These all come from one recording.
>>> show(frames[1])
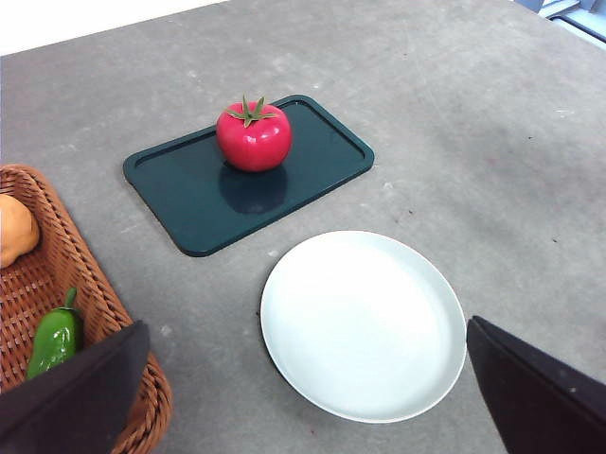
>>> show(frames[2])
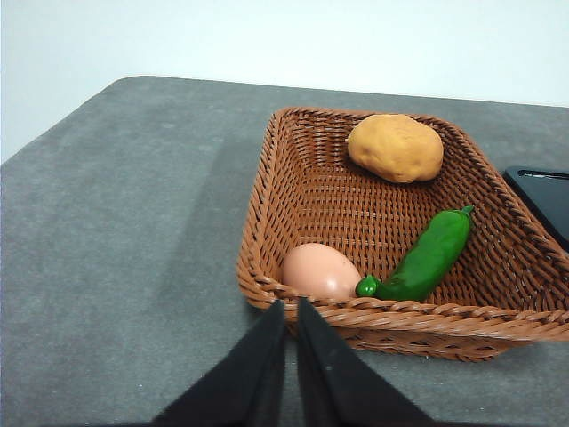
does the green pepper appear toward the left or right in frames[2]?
Right.
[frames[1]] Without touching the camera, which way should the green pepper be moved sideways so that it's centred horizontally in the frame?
Right.
